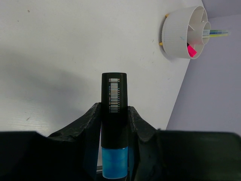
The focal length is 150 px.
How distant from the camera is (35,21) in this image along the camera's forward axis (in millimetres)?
236

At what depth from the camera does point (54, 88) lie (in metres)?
0.28

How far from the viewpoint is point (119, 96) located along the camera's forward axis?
0.459 ft

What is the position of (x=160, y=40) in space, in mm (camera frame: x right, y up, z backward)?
(130, 165, -478)

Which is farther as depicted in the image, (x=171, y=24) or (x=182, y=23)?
(x=171, y=24)

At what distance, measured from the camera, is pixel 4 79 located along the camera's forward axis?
0.23 m

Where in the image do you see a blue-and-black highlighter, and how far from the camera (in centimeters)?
(114, 98), 13.9 centimeters

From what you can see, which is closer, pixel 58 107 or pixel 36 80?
pixel 36 80

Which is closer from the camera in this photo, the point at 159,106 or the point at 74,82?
the point at 74,82

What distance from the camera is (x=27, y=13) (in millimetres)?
227

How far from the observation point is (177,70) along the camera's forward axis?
60.1 centimetres

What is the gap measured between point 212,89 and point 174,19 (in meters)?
0.36

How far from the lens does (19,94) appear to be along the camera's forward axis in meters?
0.24

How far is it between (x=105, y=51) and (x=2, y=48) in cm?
19.0

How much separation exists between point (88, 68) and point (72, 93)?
0.207 feet

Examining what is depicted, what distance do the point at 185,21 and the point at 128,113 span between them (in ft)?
1.21

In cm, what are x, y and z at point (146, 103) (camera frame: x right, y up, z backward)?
(8.7, -4.1, -50.2)

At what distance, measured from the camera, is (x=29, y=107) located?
259 mm
